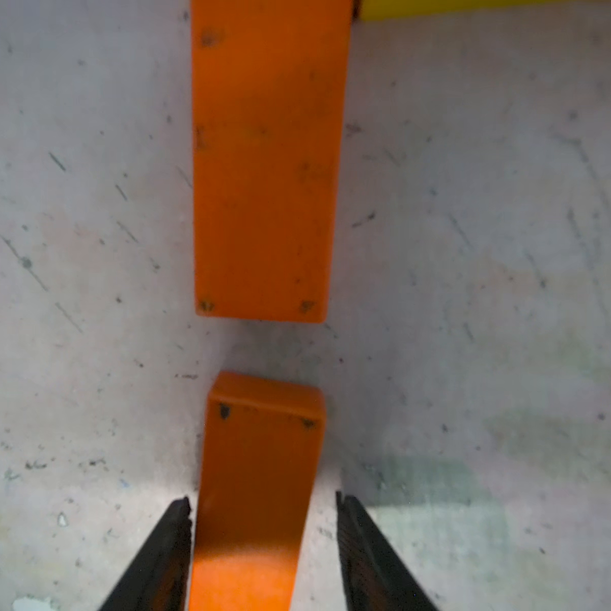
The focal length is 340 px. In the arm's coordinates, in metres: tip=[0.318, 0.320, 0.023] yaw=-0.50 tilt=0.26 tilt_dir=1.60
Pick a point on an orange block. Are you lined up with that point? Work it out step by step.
Orange block: pixel (232, 523)
Where the gripper would land: (258, 512)
Gap right in the picture ≈ -0.004 m
Gap up in the picture ≈ 0.008 m (measured in the arm's xy plane; from this camera angle, the point appears below the landing spot)
Picture right, in the arm's axes = (cos(yaw), sin(yaw)) = (cos(-0.50), sin(-0.50)) = (0.878, -0.479)
Picture up, in the arm's axes = (-sin(yaw), cos(yaw)) = (0.479, 0.878)
Move = gap right · picture right + gap up · picture up = -0.004 · (0.878, -0.479) + 0.008 · (0.479, 0.878) = (0.000, 0.009) m
Goal = tip + move = (0.318, 0.320) + (0.000, 0.009) = (0.318, 0.329) m
Distance to move = √(0.000² + 0.009²) = 0.009 m
Lined up (within 0.02 m)? 0.009 < 0.02, so yes
